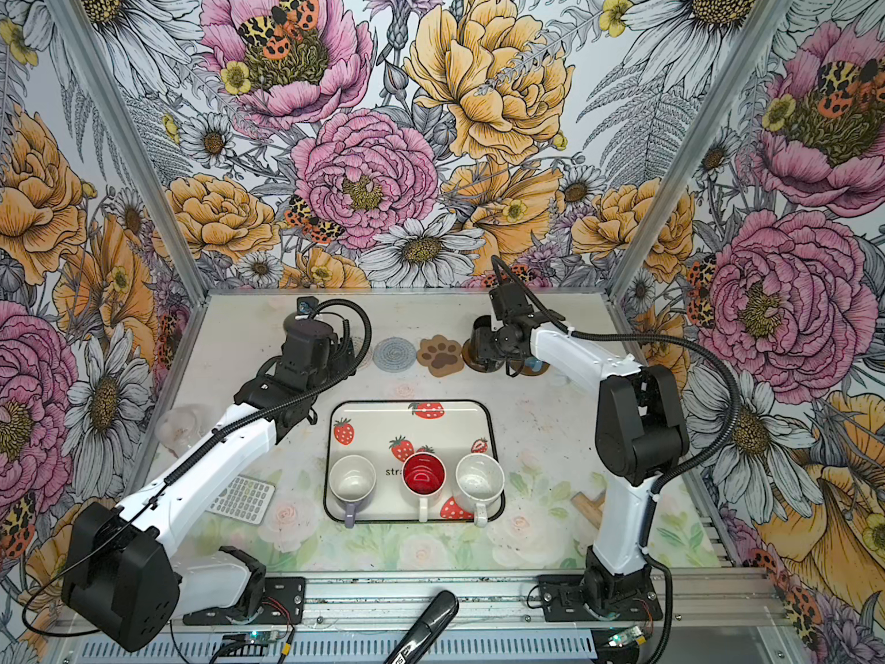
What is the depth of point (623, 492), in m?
0.57
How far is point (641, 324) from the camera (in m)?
1.18
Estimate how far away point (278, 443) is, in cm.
57.9
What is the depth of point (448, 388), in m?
1.05
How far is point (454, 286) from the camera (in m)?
1.29
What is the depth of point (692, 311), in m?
0.98
